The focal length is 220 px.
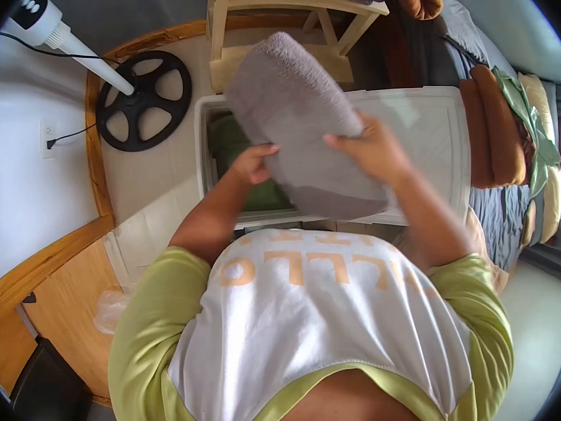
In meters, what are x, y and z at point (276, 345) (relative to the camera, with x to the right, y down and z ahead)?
(-0.003, 0.101, 0.140)

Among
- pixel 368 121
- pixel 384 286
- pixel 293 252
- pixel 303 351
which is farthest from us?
pixel 368 121

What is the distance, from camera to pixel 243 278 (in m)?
0.192

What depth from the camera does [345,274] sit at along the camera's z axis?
0.197 metres

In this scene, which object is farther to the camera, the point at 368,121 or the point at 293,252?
the point at 368,121

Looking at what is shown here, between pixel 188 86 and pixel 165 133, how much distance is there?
195mm

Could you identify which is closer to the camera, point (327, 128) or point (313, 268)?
point (313, 268)

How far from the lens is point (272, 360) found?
12.8 cm

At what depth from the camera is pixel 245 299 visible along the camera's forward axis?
172 mm

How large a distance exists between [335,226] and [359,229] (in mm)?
113

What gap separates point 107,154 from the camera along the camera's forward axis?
0.618 metres

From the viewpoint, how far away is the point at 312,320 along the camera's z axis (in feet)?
0.525

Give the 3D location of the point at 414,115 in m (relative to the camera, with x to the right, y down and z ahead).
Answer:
(0.358, -0.252, 0.453)

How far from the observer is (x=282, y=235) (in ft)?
0.804

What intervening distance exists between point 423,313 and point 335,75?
72.7 cm

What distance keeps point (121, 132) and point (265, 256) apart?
2.456 ft

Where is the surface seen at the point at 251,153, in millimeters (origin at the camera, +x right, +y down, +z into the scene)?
(-55, -111, 407)

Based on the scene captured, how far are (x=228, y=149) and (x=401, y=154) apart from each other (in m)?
0.501

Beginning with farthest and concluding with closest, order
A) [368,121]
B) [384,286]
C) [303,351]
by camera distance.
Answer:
1. [368,121]
2. [384,286]
3. [303,351]

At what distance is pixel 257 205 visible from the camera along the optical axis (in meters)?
0.701

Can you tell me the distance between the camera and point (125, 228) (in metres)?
0.695

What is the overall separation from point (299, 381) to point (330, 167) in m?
0.265
